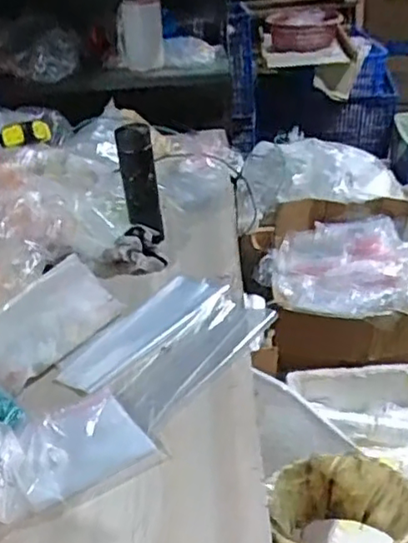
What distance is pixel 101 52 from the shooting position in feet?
5.324

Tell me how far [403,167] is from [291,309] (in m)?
1.089

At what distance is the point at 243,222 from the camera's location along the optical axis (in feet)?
6.148

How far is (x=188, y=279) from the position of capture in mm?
1026

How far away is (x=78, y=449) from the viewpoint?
0.756 metres

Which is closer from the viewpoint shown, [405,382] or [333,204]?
[405,382]

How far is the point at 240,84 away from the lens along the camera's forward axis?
230.7cm

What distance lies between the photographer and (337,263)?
1901 mm

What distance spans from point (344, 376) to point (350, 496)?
76.8 centimetres

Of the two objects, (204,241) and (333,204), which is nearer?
(204,241)

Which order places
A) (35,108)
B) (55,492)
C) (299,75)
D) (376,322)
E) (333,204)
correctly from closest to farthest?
(55,492)
(35,108)
(376,322)
(333,204)
(299,75)

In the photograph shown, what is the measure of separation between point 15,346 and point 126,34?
0.917 m

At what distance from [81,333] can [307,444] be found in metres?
0.506

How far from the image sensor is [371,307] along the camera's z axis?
174.0cm

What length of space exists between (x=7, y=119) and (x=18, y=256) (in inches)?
16.16

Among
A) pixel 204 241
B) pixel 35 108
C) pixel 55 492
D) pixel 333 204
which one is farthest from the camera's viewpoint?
pixel 333 204

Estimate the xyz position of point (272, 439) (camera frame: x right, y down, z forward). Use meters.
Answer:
(0.129, 0.316, 1.176)

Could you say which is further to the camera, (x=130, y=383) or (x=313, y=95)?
(x=313, y=95)

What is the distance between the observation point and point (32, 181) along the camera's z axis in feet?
3.617

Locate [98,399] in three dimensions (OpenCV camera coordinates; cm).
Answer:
(-13.9, 17.0, 82.3)

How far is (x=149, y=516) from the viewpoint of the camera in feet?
2.192

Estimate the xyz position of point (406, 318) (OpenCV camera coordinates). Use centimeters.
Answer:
(55.4, 13.3, 177.2)

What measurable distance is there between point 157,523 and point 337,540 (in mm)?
595
